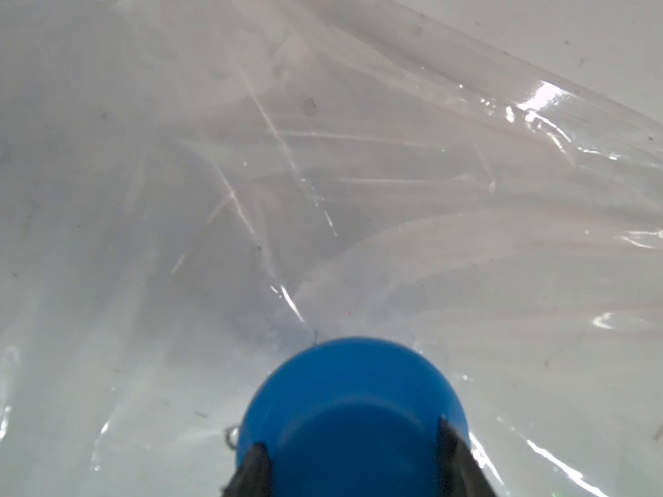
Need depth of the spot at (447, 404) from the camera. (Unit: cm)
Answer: about 9.9 cm
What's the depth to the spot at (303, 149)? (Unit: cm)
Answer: about 14.4 cm
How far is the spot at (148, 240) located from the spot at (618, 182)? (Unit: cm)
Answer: about 16.4 cm
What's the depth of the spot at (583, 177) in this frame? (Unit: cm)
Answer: about 15.1 cm
